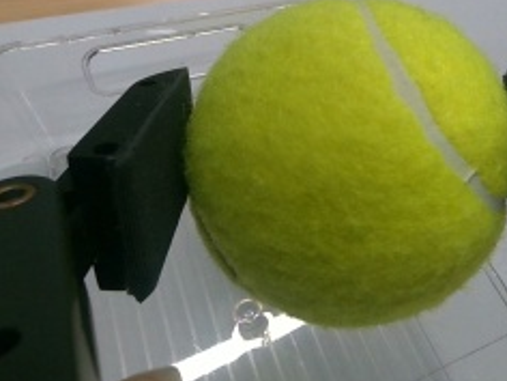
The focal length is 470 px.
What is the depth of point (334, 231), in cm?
8.0
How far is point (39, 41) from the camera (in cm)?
20.8
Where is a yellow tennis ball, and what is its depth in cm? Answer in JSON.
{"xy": [349, 160], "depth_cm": 7.8}
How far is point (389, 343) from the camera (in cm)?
21.8
